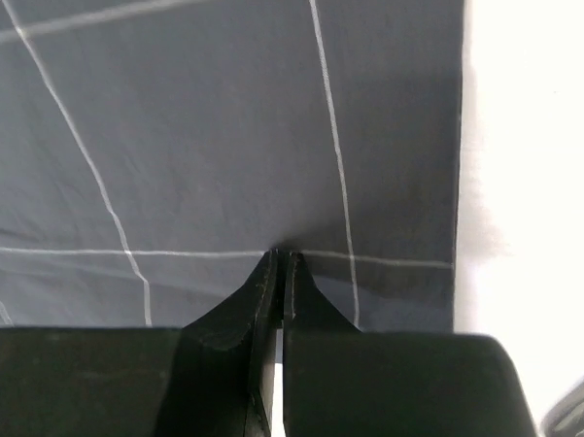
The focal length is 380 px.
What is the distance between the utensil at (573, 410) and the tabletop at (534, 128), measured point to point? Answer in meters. 0.125 meters.
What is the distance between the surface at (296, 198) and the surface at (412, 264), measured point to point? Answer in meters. 0.047 meters.
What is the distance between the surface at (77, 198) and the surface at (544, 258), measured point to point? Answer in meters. 0.177 meters.
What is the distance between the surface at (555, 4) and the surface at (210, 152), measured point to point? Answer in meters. 0.105 meters.
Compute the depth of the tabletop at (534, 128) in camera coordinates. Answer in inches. 3.9 inches.
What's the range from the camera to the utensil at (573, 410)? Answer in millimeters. 151 millimeters.
